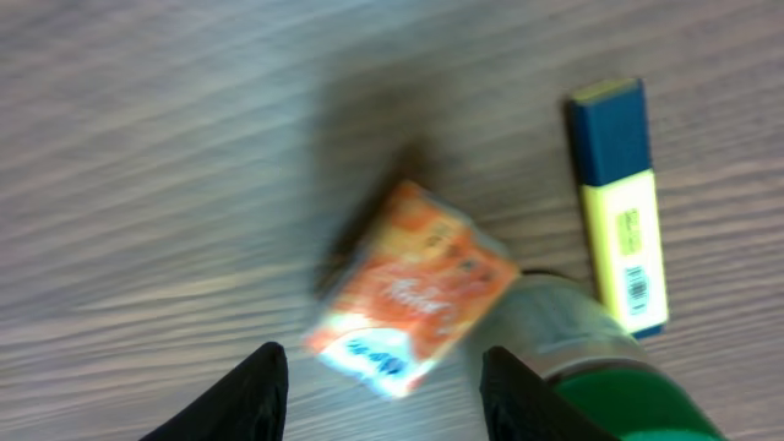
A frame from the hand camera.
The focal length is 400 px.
Taking its longest dimension, the orange pack at x=431, y=271 measures about 7.4 cm.
The true width of the orange pack at x=431, y=271 is 5.0 cm.
By my estimate, the orange pack at x=431, y=271 is 14.4 cm from the camera.
Straight-line distance, the green lid at x=627, y=398 to the green-lidded jar at x=548, y=322: 3.9 cm.
The camera's distance to the green-lidded jar at x=548, y=322 comes out to 15.1 cm.
